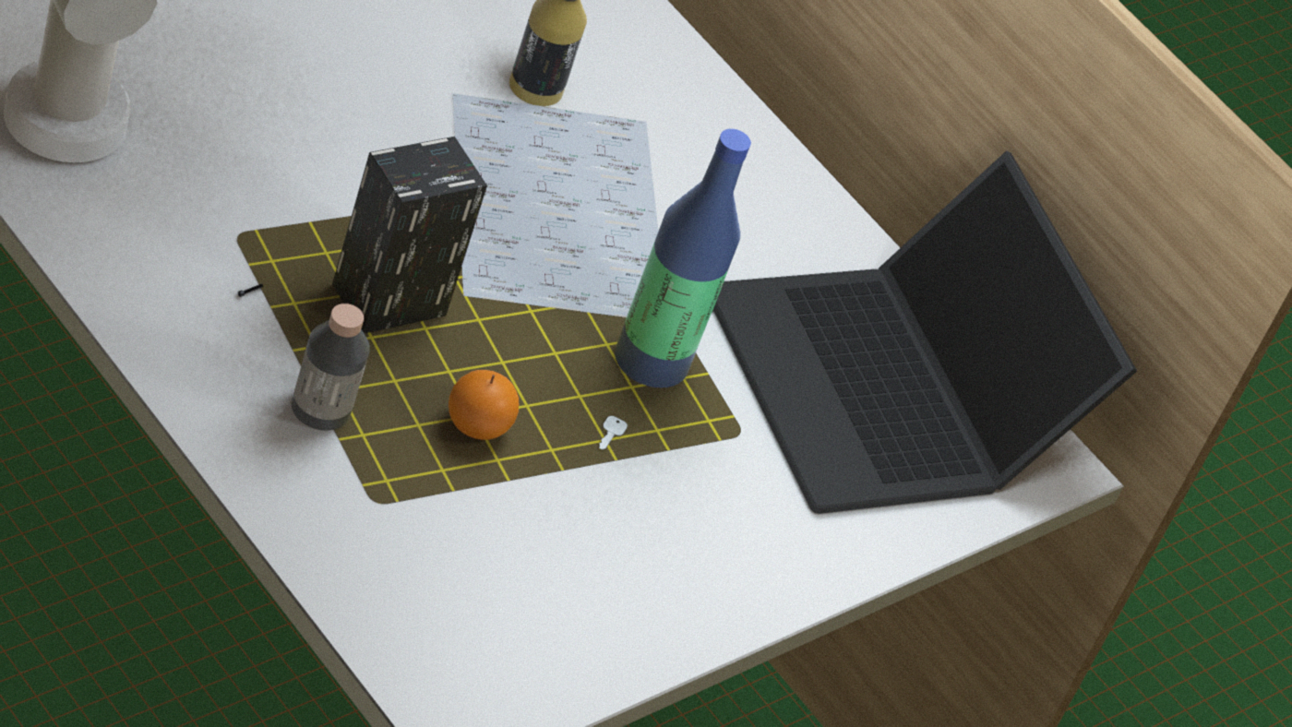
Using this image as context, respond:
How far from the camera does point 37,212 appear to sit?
3.395m

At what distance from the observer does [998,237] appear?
354.5 centimetres

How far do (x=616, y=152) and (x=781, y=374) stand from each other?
33.7 cm

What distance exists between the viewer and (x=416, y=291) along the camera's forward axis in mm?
3387

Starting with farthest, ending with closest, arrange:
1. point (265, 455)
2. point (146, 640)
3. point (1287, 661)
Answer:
point (1287, 661)
point (146, 640)
point (265, 455)

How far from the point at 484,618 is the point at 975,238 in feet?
2.320

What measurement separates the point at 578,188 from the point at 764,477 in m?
0.406

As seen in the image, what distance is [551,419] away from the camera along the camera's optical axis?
3.383 meters

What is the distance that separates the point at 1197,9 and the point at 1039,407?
2.095 meters

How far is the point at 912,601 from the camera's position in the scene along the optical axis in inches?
157.66

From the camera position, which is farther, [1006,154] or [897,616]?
[897,616]

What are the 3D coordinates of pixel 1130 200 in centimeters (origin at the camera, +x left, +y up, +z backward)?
(-48.8, 16.4, -353.6)

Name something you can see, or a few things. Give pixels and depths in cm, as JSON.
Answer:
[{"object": "box", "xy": [409, 232], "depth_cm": 331.2}]

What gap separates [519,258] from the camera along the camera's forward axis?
3.525m

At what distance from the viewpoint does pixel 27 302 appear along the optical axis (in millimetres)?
4347

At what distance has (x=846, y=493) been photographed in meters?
3.402

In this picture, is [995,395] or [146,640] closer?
[995,395]

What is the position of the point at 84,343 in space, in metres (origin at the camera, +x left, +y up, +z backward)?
(0.530, 0.019, -3.318)
